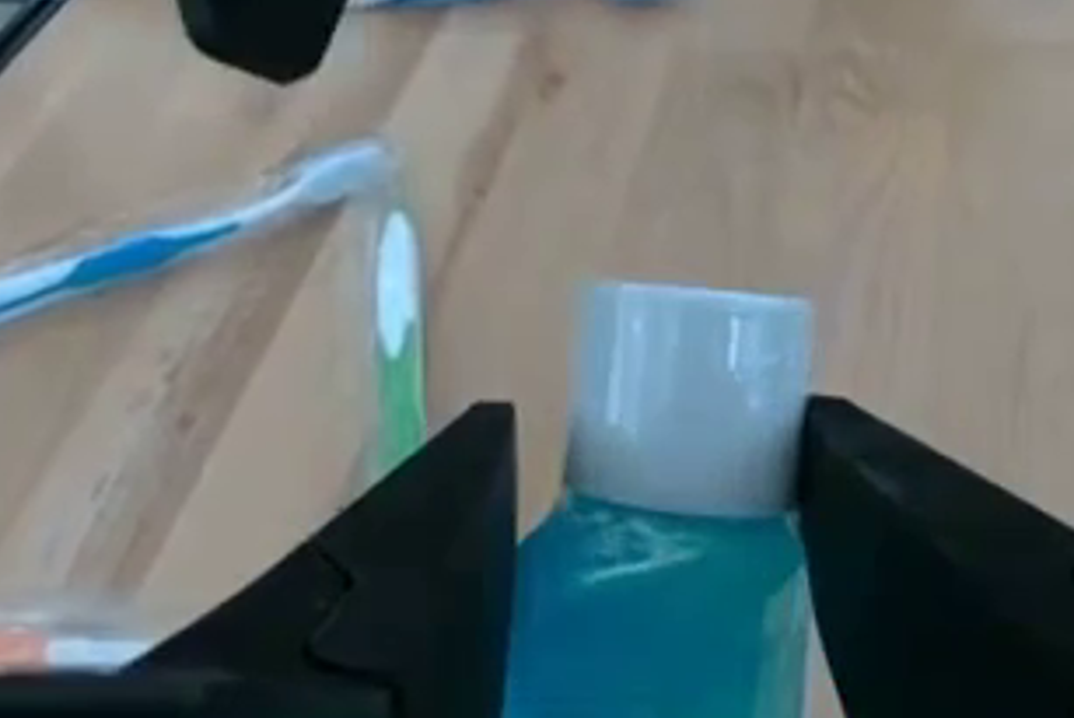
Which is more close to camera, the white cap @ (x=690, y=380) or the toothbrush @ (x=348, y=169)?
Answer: the white cap
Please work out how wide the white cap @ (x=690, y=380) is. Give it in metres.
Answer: 0.020 metres
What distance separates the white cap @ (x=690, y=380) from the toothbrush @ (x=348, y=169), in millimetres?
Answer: 294 millimetres
